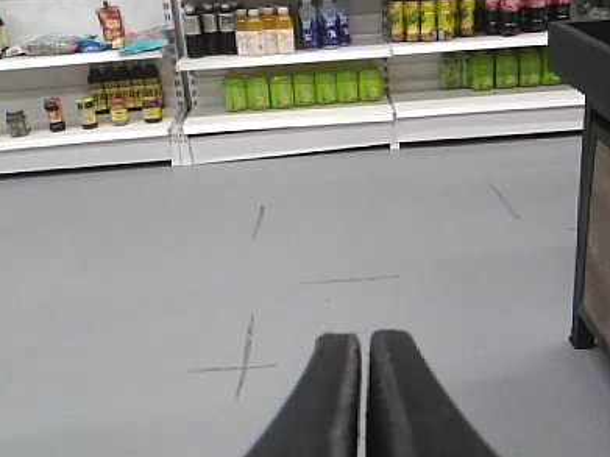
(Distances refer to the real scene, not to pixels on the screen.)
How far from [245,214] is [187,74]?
1.08m

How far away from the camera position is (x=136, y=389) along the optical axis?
5.858 feet

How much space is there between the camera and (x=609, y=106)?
1.29 m

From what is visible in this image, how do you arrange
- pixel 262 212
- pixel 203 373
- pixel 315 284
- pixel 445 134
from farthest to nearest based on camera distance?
1. pixel 445 134
2. pixel 262 212
3. pixel 315 284
4. pixel 203 373

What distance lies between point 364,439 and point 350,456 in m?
0.03

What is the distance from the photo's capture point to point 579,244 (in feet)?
5.52

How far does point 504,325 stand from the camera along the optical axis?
6.202 ft

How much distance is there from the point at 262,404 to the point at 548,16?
2274 mm

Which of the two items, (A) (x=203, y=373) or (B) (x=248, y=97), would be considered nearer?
(A) (x=203, y=373)

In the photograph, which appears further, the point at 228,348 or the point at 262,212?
the point at 262,212

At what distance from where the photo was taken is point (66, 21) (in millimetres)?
3425

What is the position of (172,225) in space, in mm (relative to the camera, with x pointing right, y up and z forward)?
(-448, 11, 2654)

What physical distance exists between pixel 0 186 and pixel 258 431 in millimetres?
2004

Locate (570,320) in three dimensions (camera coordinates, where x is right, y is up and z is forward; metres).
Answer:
(0.652, -0.228, 1.877)

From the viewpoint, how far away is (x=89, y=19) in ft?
11.23

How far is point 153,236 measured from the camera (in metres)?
2.58

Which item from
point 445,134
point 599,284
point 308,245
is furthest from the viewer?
point 445,134

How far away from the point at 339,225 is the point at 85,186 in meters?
1.13

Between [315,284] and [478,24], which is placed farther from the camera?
[478,24]

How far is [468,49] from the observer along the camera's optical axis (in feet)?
10.36

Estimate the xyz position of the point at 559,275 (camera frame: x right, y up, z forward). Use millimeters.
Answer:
(700, -130, 2098)

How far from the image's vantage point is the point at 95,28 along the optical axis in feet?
11.29

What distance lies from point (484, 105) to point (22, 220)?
1.85 meters
